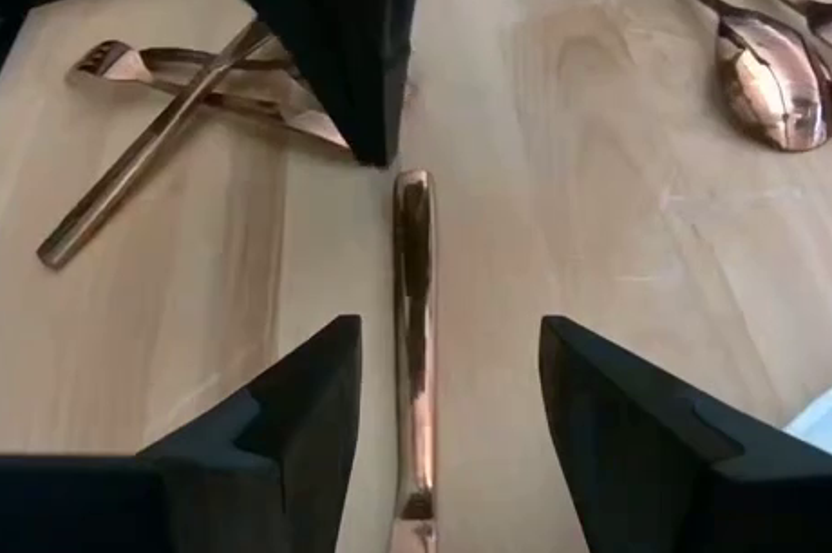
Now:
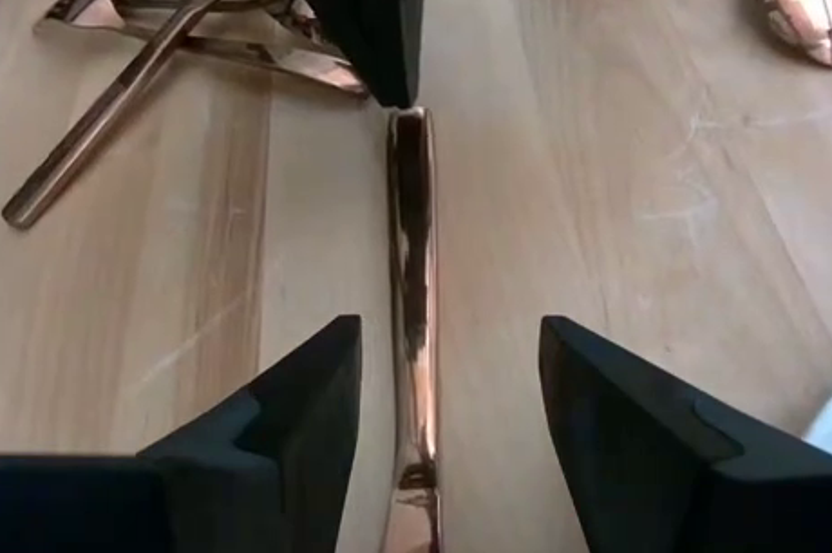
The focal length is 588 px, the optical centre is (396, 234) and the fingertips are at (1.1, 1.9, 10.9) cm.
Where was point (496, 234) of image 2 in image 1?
[489, 292]
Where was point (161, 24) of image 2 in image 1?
[188, 80]
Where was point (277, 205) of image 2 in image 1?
[292, 253]
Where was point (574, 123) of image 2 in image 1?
[560, 191]
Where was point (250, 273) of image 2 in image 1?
[268, 316]
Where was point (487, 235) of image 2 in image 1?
[481, 293]
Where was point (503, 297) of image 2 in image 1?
[494, 347]
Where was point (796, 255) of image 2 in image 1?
[749, 320]
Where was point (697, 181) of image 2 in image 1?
[667, 249]
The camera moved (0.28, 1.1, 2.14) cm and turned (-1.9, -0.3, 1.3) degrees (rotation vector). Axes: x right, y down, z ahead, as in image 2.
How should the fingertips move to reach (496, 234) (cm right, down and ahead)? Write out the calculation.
Match in image 1: (489, 292)
Lens distortion: small
Without the rotation = (489, 292) rotated by (1.9, 0.3, -1.3) degrees = (493, 270)
Parallax in y = 270 − 234 = 36 px
Pixels from centre = 270 − 234 = 36 px
Depth = (focal length × move down − pixels from centre × move ahead) ÷ parallax = (588 × 1.1 − 36 × 2.14) ÷ 36 = (646.8 − 77.04) ÷ 36 = 569.76 ÷ 36 = 15.8 cm
Right of the camera = (x − centre x) × depth ÷ focal length = (496 − 396) × 15.8 ÷ 588 = 2.7 cm
Down from the camera = (y − centre y) × depth ÷ focal length = (234 − 234) × 15.8 ÷ 588 = 0.0 cm
Offset = (right, down, depth) − fingertips = (2.7, 0.0, 15.8) − (1.1, 1.9, 10.9) = (1.6, -1.9, 4.9) cm
Is that point where the fingertips would close? no
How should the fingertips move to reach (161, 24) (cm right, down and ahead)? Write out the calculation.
Match in image 1: (188, 80)
Lens distortion: small
Without the rotation = (188, 80) rotated by (1.9, 0.3, -1.3) degrees = (186, 64)
Parallax in y = 64 − 24 = 40 px
Pixels from centre = 64 − 234 = -170 px
Depth = (focal length × move down − pixels from centre × move ahead) ÷ parallax = (588 × 1.1 − (-170) × 2.14) ÷ 40 = (646.8 − (-363.8)) ÷ 40 = 1010.6 ÷ 40 = 25.3 cm
Right of the camera ≈ -10.2 cm
Down from the camera ≈ -9.1 cm
Offset = (right, down, depth) − fingertips = (-10.2, -9.1, 25.3) − (1.1, 1.9, 10.9) = (-11.3, -11.0, 14.4) cm
Is that point where the fingertips would close? no
